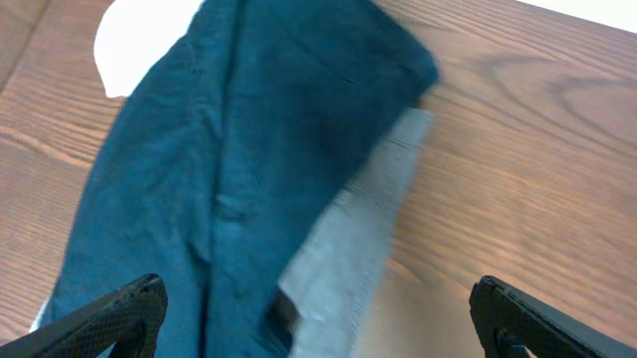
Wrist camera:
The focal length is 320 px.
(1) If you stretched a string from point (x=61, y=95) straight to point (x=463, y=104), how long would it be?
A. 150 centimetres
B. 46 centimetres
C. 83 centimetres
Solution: B
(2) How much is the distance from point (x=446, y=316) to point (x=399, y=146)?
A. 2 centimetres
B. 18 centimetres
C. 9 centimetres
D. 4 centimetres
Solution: B
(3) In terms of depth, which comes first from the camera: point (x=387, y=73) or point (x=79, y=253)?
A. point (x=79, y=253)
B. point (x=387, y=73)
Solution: A
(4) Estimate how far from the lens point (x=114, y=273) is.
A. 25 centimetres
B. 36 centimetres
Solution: A
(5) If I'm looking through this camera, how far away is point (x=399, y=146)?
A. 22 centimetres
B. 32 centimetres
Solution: B
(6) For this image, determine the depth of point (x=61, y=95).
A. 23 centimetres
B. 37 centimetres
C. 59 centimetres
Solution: B
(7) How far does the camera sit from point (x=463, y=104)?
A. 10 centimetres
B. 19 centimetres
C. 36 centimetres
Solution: C
